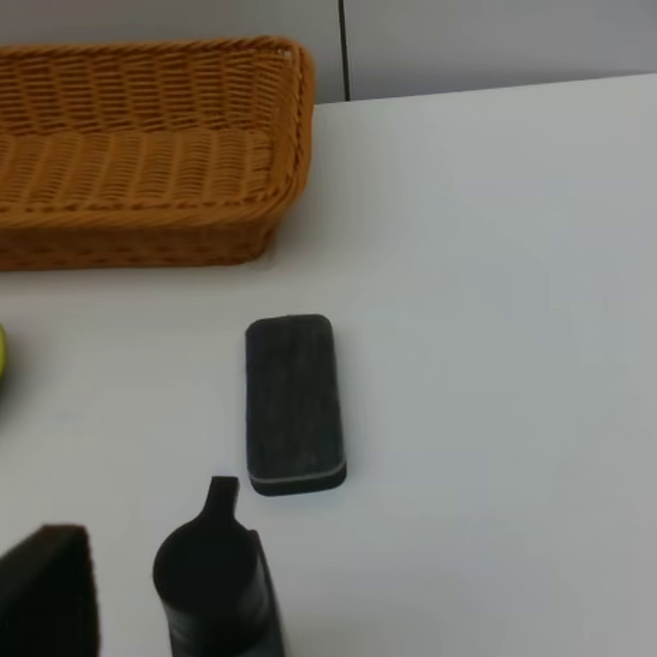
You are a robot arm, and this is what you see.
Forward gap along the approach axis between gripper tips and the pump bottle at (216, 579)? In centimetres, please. 10.8 cm in the pointing direction.
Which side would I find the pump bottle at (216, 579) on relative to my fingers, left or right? Left.
